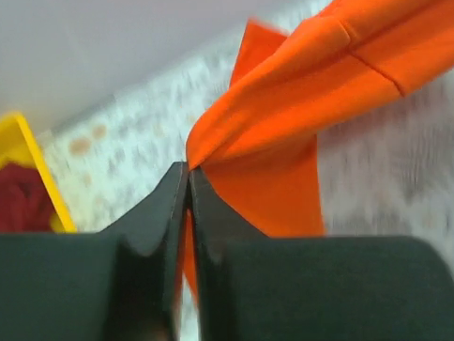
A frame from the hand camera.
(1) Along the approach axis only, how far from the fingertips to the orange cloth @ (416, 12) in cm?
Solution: roughly 5.6 cm
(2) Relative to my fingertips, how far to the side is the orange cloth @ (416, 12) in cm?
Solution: 9.8 cm right
